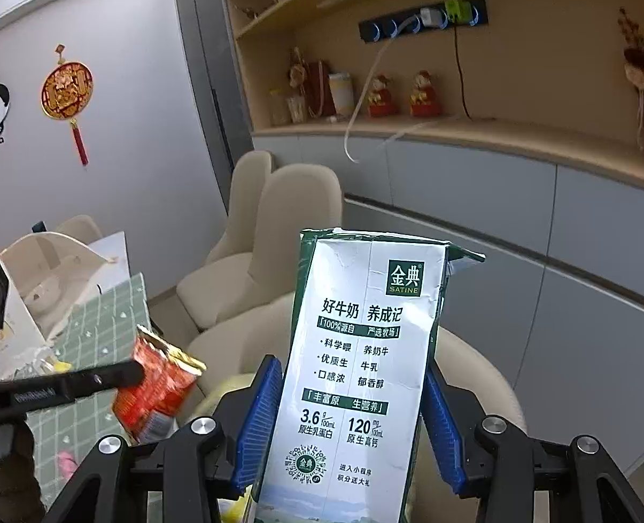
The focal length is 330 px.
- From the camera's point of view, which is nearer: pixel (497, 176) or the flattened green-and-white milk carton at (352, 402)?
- The flattened green-and-white milk carton at (352, 402).
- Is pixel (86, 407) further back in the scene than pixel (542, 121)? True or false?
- False.
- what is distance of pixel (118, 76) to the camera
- 158.1 centimeters.
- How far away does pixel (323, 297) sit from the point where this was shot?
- 11.8 centimeters.
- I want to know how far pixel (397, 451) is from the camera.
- 8.8 centimeters.
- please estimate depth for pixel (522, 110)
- 66.7 centimeters.
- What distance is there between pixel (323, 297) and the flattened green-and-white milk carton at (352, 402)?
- 3.9 centimeters.
